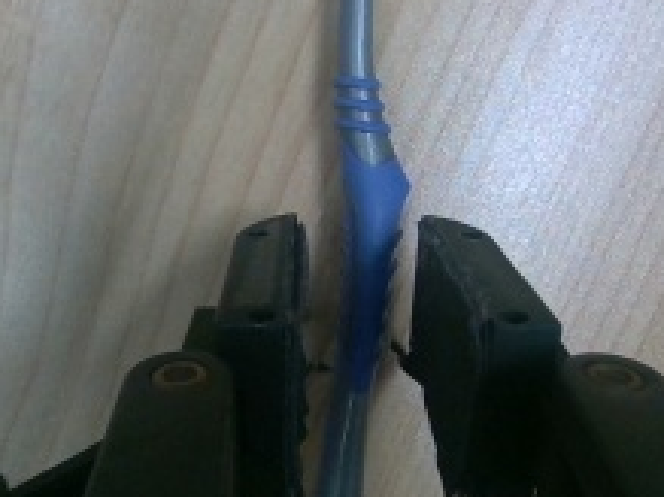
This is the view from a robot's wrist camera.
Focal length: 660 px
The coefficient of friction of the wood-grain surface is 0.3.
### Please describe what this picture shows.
A dark two-fingered gripper is positioned with its jaws on either side of a slender blue and grey handle-like object lying on a light wood-grain surface.

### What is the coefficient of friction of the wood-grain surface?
It is 0.3.

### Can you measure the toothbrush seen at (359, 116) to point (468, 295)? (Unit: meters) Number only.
0.041

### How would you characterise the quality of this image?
The image is somewhat soft and grainy, with low resolution.

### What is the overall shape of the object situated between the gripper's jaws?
It is long and slender, with a wider section near the middle.

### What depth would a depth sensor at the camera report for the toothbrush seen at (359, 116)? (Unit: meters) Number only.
0.107

